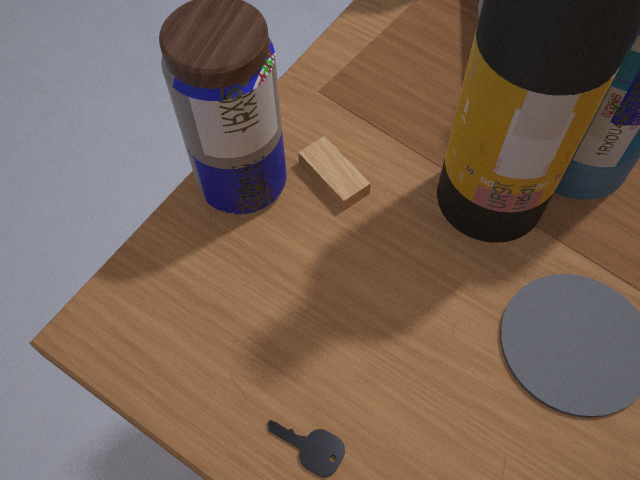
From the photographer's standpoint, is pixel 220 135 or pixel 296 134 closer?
pixel 220 135

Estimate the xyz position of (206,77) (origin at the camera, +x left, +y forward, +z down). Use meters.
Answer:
(0.060, 0.358, -0.086)

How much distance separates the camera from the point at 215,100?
371 mm

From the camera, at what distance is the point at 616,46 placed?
0.313m

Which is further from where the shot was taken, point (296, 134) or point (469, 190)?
point (296, 134)

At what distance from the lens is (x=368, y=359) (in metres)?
0.427

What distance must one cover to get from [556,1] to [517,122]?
0.246ft

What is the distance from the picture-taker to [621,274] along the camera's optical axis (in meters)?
0.453

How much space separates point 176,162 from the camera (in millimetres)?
1602

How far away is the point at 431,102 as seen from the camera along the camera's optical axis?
529mm

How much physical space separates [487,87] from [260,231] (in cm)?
19.1

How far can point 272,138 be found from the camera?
1.392 ft

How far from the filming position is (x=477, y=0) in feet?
1.916

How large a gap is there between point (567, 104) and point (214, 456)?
0.278m

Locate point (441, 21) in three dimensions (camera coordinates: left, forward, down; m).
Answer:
(-0.103, 0.572, -0.185)

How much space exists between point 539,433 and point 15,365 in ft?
4.003

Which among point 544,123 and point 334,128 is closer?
point 544,123
